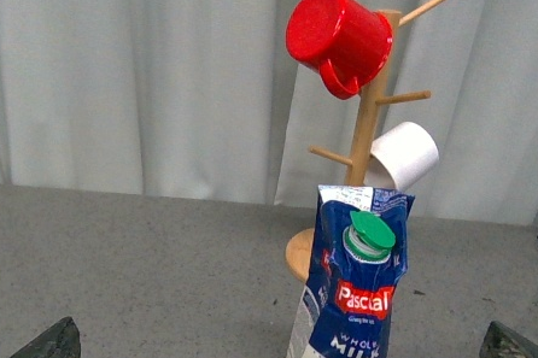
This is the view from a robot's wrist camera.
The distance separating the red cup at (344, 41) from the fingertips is 36.5 cm.
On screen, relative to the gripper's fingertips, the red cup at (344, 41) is higher.
